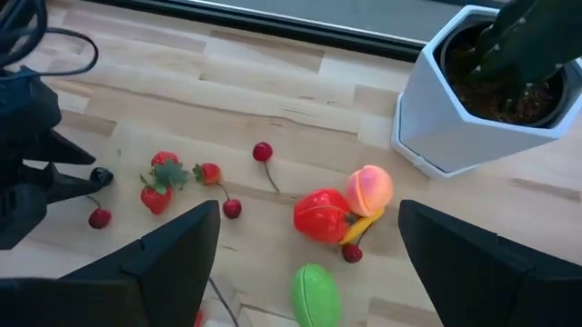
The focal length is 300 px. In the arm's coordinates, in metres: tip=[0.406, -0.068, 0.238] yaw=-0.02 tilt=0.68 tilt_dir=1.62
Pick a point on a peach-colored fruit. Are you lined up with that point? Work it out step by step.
Peach-colored fruit: at (368, 190)
Where the gripper would land if it went straight down: (310, 243)
Gap right in the image ≈ 0.063 m
Gap up in the image ≈ 0.054 m
Image right, in the arm's axes = (cos(yaw), sin(yaw)) = (cos(-0.02), sin(-0.02)) = (1.000, -0.020)
Image up, in the arm's axes = (-sin(yaw), cos(yaw)) = (0.020, 1.000)
Move = gap right × image right + gap up × image up = 0.063 × (1.000, -0.020) + 0.054 × (0.020, 1.000) = (0.064, 0.053) m
New position = tip + move = (0.406, -0.068) + (0.064, 0.053) = (0.470, -0.015) m
Distance to move = √(0.064² + 0.053²) = 0.083 m
Lined up (within 0.02 m)? 0.083 ≥ 0.02, so no
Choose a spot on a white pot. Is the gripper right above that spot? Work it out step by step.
White pot: at (436, 119)
Where the gripper would land if it went straight down: (310, 243)
Gap right in the image ≈ 0.117 m
Gap up in the image ≈ 0.105 m
Image right, in the arm's axes = (cos(yaw), sin(yaw)) = (cos(-0.02), sin(-0.02)) = (1.000, -0.020)
Image up, in the arm's axes = (-sin(yaw), cos(yaw)) = (0.020, 1.000)
Move = gap right × image right + gap up × image up = 0.117 × (1.000, -0.020) + 0.105 × (0.020, 1.000) = (0.119, 0.103) m
New position = tip + move = (0.406, -0.068) + (0.119, 0.103) = (0.525, 0.035) m
Distance to move = √(0.119² + 0.103²) = 0.157 m
Lined up (within 0.02 m)? 0.157 ≥ 0.02, so no
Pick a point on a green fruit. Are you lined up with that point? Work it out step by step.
Green fruit: at (316, 295)
Where the gripper would land if it went straight down: (310, 243)
Gap right in the image ≈ 0.004 m
Gap up in the image ≈ -0.052 m
Image right, in the arm's axes = (cos(yaw), sin(yaw)) = (cos(-0.02), sin(-0.02)) = (1.000, -0.020)
Image up, in the arm's axes = (-sin(yaw), cos(yaw)) = (0.020, 1.000)
Move = gap right × image right + gap up × image up = 0.004 × (1.000, -0.020) + (-0.052) × (0.020, 1.000) = (0.003, -0.052) m
New position = tip + move = (0.406, -0.068) + (0.003, -0.052) = (0.409, -0.120) m
Distance to move = √(0.003² + (-0.052)²) = 0.052 m
Lined up (within 0.02 m)? 0.052 ≥ 0.02, so no
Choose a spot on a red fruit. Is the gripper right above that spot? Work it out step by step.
Red fruit: at (320, 216)
Where the gripper would land if it went straight down: (310, 243)
Gap right in the image ≈ 0.010 m
Gap up in the image ≈ 0.024 m
Image right, in the arm's axes = (cos(yaw), sin(yaw)) = (cos(-0.02), sin(-0.02)) = (1.000, -0.020)
Image up, in the arm's axes = (-sin(yaw), cos(yaw)) = (0.020, 1.000)
Move = gap right × image right + gap up × image up = 0.010 × (1.000, -0.020) + 0.024 × (0.020, 1.000) = (0.010, 0.024) m
New position = tip + move = (0.406, -0.068) + (0.010, 0.024) = (0.416, -0.044) m
Distance to move = √(0.010² + 0.024²) = 0.026 m
Lined up (within 0.02 m)? 0.026 ≥ 0.02, so no
